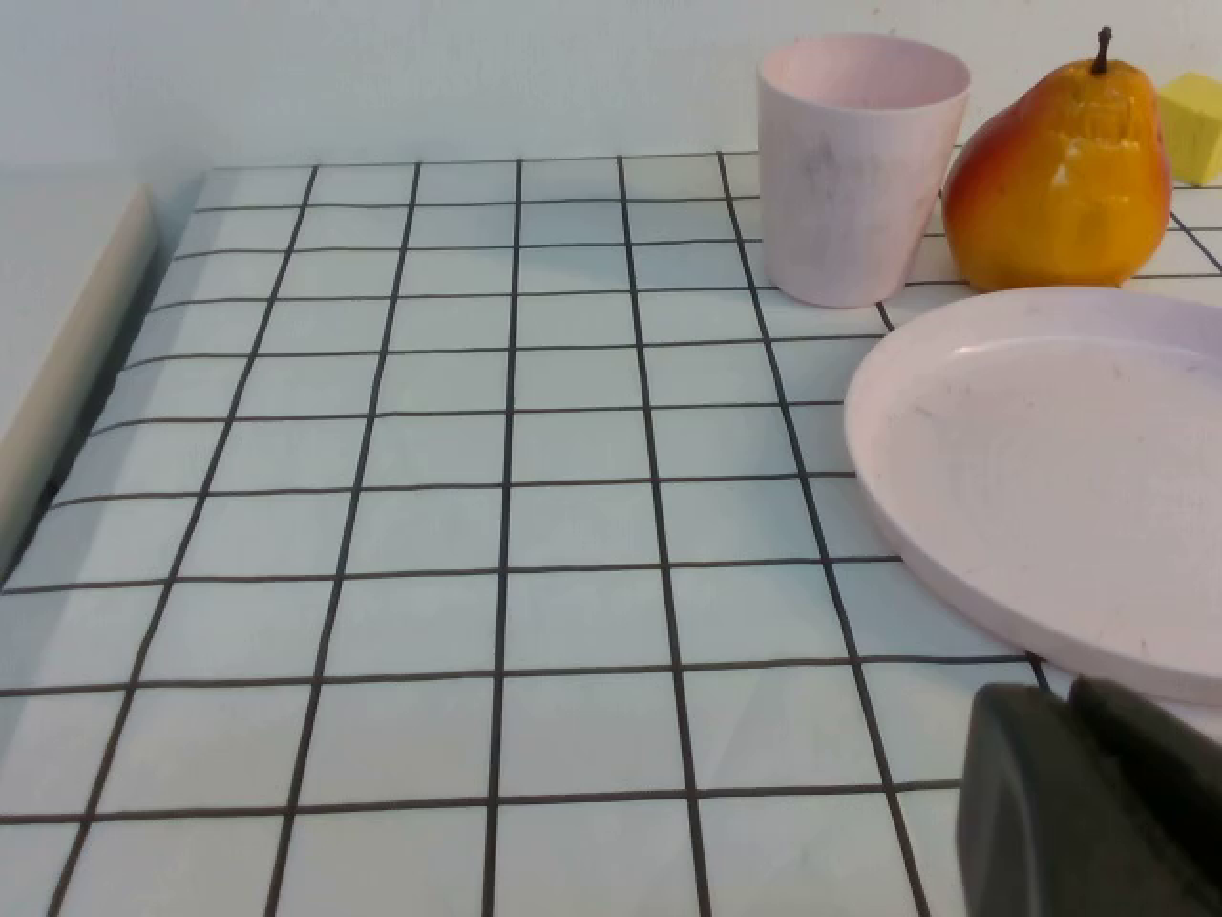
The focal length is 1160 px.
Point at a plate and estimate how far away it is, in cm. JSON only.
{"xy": [1033, 430], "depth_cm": 39.1}
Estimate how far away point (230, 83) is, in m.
0.526
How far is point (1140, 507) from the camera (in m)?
0.362
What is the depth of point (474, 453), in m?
0.386
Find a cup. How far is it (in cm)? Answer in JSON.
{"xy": [867, 214], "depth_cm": 43.4}
